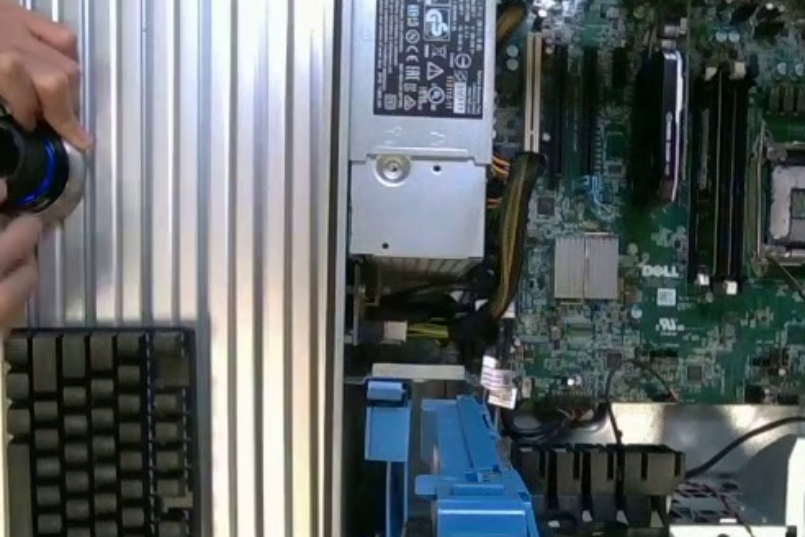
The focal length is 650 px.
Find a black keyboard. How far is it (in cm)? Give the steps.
Pixel: (100, 418)
Edges: (9, 522), (194, 519)
Size in pixels = √((194 − 9)² + (522 − 519)²) = 185 px
Physical size ≈ 12.1 cm
Distance = focal length × physical size / size in pixels = 650 × 12.1 / 185 = 42.5 cm
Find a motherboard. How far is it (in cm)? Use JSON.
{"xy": [727, 243], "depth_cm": 44.6}
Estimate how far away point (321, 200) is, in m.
0.463
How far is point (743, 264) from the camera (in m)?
0.453
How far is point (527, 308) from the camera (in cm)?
45.1
